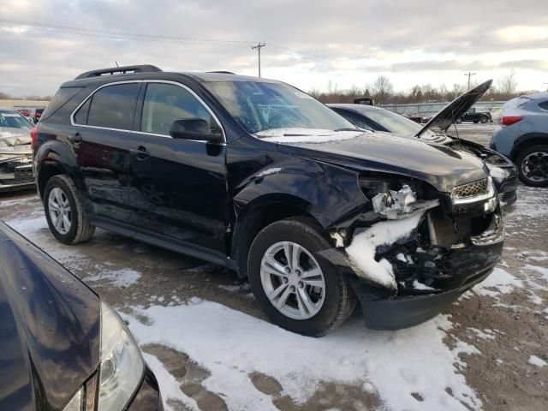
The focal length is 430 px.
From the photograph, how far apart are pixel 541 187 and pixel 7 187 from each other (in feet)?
31.7

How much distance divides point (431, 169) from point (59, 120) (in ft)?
13.1

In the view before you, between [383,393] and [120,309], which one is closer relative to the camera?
[383,393]

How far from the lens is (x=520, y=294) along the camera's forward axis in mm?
3568

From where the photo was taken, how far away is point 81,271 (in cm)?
416

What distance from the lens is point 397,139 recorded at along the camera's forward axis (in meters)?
3.50

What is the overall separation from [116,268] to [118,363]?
113 inches

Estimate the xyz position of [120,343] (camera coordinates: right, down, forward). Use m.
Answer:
(-0.57, 0.52, 1.62)

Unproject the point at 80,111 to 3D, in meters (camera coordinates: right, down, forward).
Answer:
(-2.04, -0.99, 4.57)

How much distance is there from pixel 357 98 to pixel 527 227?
6.85 meters

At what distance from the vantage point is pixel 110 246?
16.2 ft

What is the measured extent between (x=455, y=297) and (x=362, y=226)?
728 millimetres

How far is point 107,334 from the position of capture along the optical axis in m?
1.60

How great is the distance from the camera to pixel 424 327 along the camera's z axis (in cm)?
303

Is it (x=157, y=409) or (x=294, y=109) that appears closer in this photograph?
(x=157, y=409)

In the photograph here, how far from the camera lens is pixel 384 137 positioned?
355cm

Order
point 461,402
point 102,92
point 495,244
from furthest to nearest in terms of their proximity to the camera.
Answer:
point 102,92 → point 495,244 → point 461,402

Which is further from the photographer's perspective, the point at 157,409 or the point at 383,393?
the point at 383,393

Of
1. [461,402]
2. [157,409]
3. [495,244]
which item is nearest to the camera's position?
[157,409]

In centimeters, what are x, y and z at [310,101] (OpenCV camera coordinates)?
(36, -103, 430)

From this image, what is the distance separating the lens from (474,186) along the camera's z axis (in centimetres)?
288

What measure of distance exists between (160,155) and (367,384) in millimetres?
2368

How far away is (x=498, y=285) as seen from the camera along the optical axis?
12.2ft
